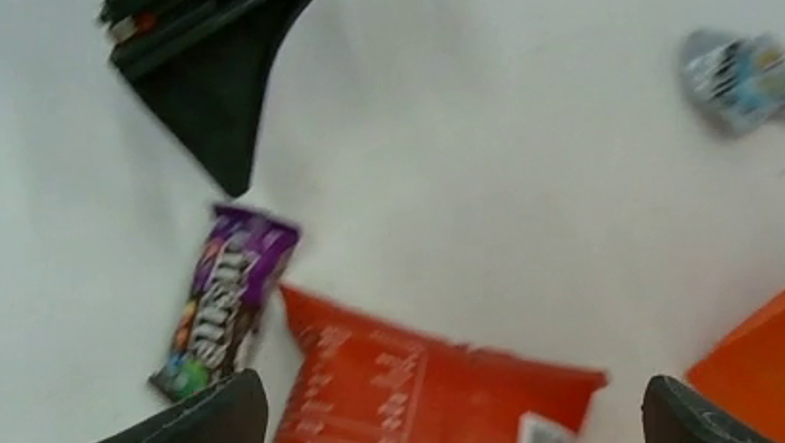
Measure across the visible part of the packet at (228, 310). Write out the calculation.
Real span ≈ 4.0 cm
Endpoints: (189, 295), (259, 322)
Apparent span = √((259 − 189)² + (322 − 295)²) = 75 px
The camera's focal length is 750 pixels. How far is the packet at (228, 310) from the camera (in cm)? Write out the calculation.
Depth = focal length × real span ÷ apparent span = 750 × 4.0 ÷ 75 = 40.0 cm
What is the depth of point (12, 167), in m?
0.449
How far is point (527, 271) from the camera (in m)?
0.478
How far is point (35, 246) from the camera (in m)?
0.435
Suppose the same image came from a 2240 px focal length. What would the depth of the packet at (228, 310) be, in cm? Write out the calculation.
Depth = focal length × real span ÷ apparent span = 2240 × 4.0 ÷ 75 = 119.5 cm
